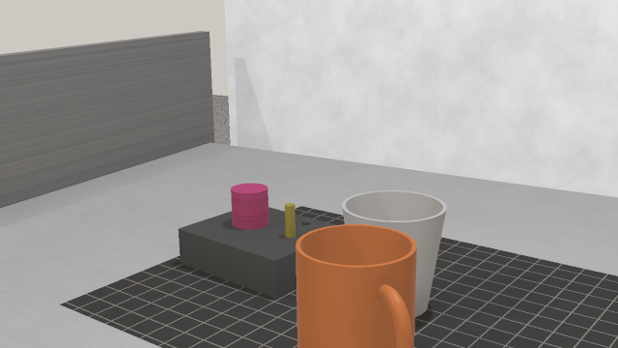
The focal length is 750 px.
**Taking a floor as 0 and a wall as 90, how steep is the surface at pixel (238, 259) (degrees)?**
90

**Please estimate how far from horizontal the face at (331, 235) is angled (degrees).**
90

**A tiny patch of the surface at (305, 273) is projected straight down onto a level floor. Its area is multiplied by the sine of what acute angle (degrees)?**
0

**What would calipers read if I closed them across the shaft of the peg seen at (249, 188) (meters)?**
0.037

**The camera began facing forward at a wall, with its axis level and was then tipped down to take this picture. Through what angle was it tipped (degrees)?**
15

